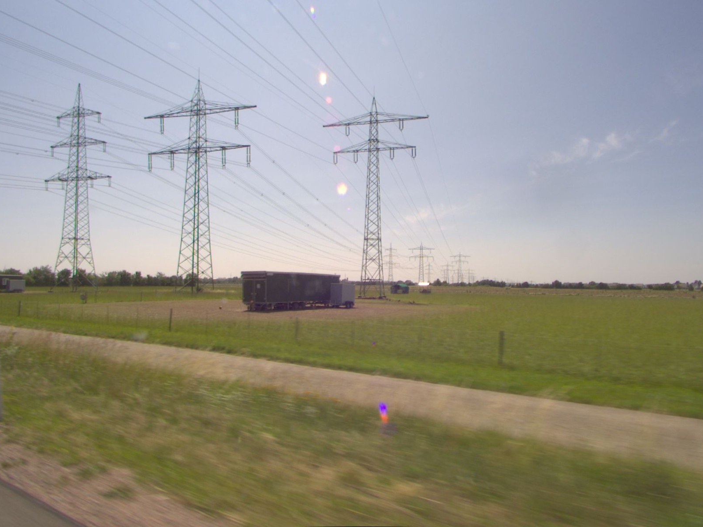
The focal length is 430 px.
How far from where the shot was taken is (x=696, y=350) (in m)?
15.5

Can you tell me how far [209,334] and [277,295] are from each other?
20.0 meters

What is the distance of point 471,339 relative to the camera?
18914 millimetres

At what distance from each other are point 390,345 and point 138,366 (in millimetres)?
9832

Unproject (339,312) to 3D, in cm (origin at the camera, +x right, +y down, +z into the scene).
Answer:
(-106, 416, 3853)

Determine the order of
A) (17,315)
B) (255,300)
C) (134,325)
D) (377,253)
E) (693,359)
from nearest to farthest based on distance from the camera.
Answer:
(693,359) < (134,325) < (17,315) < (255,300) < (377,253)

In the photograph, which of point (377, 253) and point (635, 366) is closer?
point (635, 366)

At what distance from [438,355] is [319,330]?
298 inches

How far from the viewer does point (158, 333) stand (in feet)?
65.1

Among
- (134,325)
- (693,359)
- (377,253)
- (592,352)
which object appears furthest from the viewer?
(377,253)

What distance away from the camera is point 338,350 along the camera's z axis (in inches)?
614

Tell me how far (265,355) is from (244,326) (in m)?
8.94

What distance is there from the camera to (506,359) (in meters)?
14.1

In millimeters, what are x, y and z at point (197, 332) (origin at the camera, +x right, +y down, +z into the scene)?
(-7084, 3033, 19835)

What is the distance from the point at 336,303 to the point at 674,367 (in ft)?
112

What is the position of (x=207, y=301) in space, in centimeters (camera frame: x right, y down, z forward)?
(-1720, 440, 5172)

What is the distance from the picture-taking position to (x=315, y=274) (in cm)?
4444

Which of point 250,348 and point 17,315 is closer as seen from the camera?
point 250,348

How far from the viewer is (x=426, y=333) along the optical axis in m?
20.5

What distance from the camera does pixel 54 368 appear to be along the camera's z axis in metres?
8.35

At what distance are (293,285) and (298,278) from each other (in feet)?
3.64

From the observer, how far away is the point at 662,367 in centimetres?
1277
